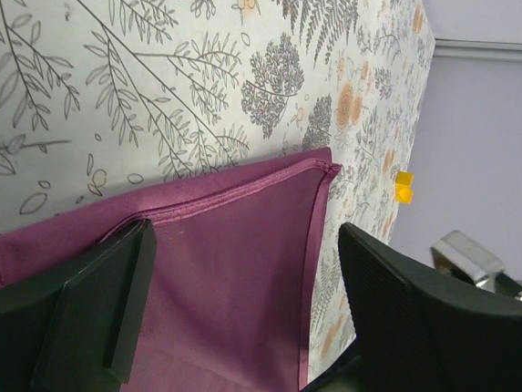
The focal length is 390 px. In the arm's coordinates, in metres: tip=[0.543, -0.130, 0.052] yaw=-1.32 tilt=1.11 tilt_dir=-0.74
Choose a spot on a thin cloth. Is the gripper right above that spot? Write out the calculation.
Thin cloth: pixel (237, 218)
Spot straight below the gripper: (175, 207)
Offset right in the picture ≈ 0.048 m
Offset up in the picture ≈ -0.026 m
Picture right, in the arm's axes = (cos(yaw), sin(yaw)) = (cos(-1.32), sin(-1.32)) = (0.248, -0.969)
Picture up, in the arm's axes = (-sin(yaw), cos(yaw)) = (0.969, 0.248)
Move = offset right · picture right + offset up · picture up = 0.048 · (0.248, -0.969) + (-0.026) · (0.969, 0.248) = (-0.013, -0.053) m
Target = tip + move = (0.543, -0.130) + (-0.013, -0.053) = (0.530, -0.183) m
Length of the move = √((-0.013)² + (-0.053)²) = 0.055 m
Lined up (within 0.02 m)? 0.055 ≥ 0.02, so no
